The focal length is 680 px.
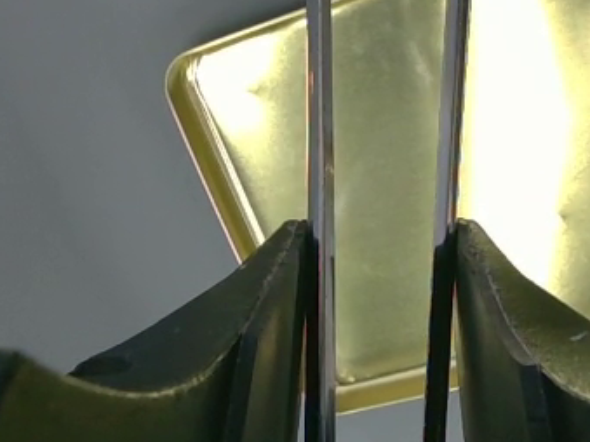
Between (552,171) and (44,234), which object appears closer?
(552,171)

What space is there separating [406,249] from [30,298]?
0.18 meters

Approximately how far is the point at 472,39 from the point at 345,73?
5.1cm

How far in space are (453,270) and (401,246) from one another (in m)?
0.15

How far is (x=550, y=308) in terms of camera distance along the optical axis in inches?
3.70

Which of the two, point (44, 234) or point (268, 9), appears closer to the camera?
point (268, 9)

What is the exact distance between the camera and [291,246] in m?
0.13

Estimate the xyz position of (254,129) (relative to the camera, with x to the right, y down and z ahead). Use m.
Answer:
(-0.016, -0.038, 0.282)

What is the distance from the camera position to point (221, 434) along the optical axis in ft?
0.24

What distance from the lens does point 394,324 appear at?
1.017ft

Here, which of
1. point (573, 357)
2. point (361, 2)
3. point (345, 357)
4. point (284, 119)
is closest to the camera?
point (573, 357)

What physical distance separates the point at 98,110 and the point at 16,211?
0.07 metres

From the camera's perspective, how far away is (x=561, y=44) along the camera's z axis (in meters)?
0.24

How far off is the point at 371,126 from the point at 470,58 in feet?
0.16

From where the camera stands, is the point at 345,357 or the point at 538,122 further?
the point at 345,357

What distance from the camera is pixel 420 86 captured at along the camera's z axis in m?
0.26

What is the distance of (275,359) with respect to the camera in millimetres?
104

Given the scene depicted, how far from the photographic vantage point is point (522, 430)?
73 millimetres

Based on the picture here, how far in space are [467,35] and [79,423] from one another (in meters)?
0.22

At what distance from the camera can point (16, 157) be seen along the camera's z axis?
312 mm

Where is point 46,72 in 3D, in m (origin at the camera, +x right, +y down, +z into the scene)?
(-0.103, -0.062, 0.291)

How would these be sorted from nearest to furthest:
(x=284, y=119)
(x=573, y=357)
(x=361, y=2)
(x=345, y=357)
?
(x=573, y=357) < (x=361, y=2) < (x=284, y=119) < (x=345, y=357)

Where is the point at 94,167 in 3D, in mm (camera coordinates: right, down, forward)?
(-86, -24, 306)
